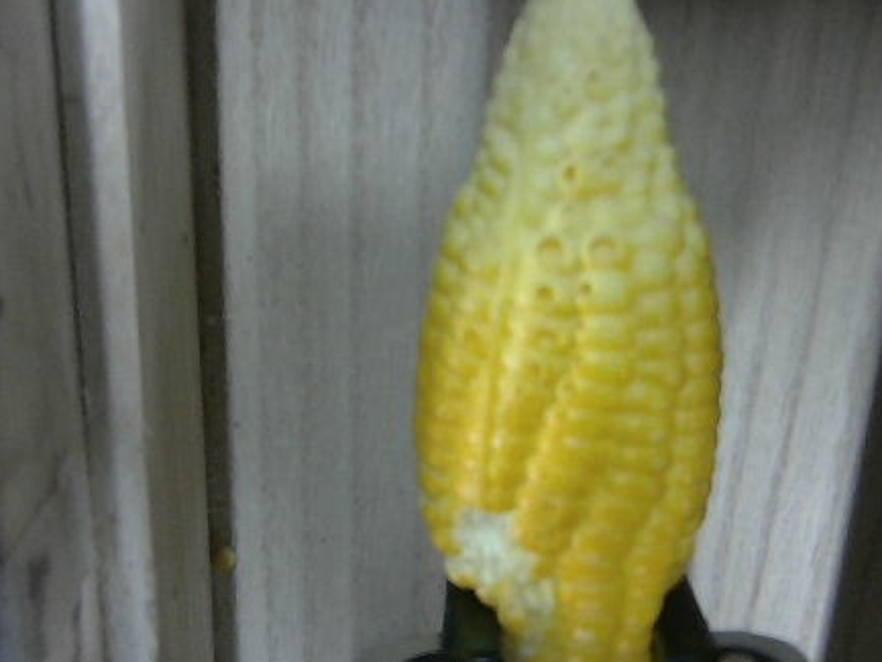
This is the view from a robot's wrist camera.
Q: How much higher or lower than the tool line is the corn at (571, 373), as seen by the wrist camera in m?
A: 0.048 meters up
